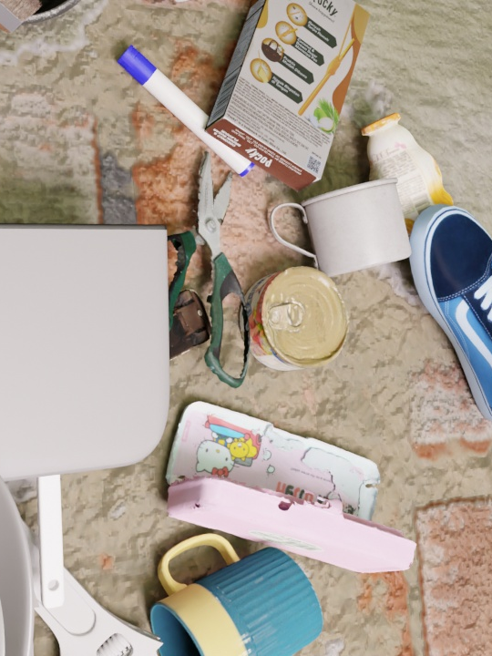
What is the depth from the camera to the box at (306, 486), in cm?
67.2
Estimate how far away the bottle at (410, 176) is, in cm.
75.7
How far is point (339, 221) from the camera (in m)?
0.683
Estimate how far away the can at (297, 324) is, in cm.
70.5
